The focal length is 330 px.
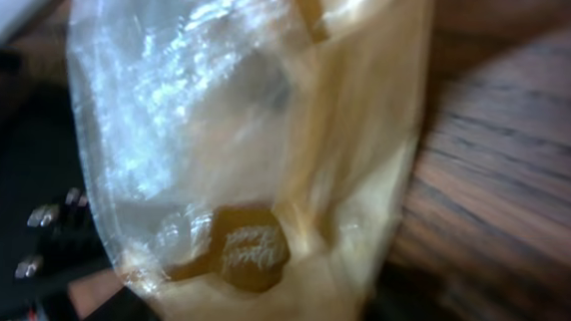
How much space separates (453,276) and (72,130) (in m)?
0.12

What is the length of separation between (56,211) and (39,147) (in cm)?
2.2

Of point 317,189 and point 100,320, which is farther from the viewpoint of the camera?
point 317,189

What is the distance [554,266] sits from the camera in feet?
0.22

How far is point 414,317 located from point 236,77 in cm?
7.2

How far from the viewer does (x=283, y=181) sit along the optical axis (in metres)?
0.09

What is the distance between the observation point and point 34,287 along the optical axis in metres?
0.10

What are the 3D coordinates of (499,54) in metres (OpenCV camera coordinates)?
(0.044, -0.022, 0.067)

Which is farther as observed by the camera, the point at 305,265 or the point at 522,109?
the point at 305,265

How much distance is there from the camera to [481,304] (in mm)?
78

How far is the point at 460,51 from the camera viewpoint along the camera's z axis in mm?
72

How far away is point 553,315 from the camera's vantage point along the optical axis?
0.227 ft

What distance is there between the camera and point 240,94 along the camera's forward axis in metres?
0.09

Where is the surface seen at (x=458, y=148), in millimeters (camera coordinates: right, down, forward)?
(39, -3, 75)

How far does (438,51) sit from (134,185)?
9.7cm

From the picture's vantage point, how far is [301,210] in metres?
0.09

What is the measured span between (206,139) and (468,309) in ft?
0.27

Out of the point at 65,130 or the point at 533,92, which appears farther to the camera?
the point at 65,130

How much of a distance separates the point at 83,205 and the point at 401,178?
0.10 m

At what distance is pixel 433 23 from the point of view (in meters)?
0.07

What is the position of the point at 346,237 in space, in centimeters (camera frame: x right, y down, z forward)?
(1.7, 2.2, 9.3)
